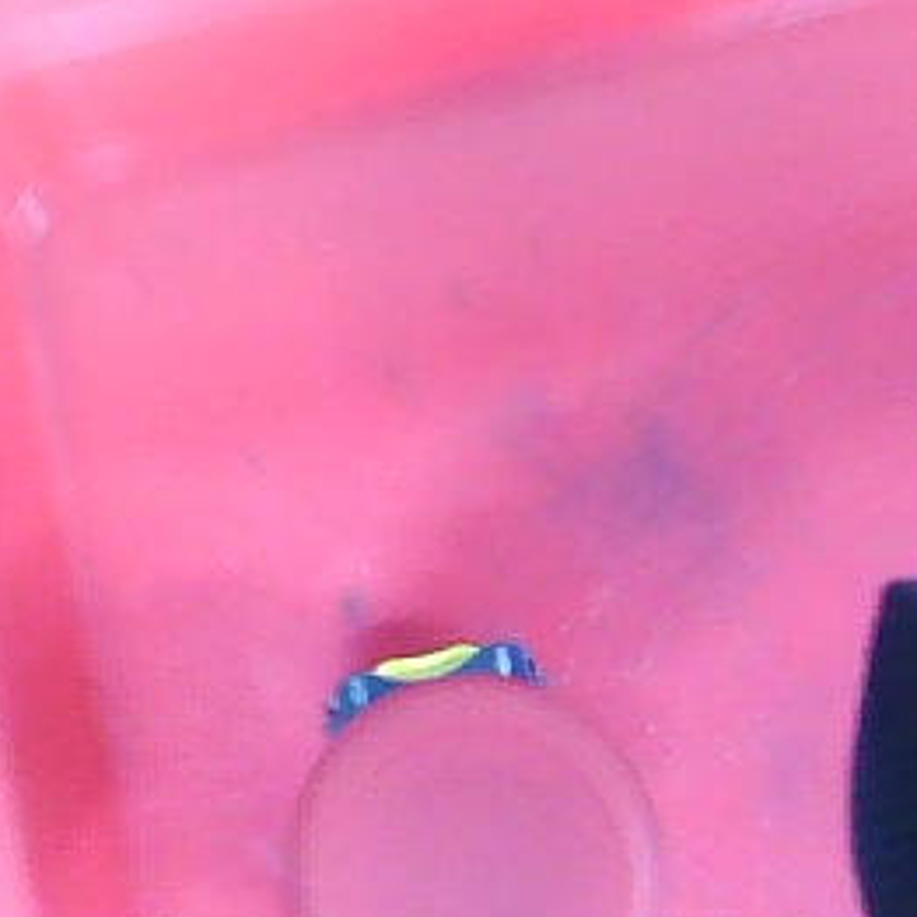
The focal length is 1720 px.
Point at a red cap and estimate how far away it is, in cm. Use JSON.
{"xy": [481, 880], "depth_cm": 18.1}
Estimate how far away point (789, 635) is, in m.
0.258
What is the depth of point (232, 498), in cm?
26.6
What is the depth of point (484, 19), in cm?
26.5
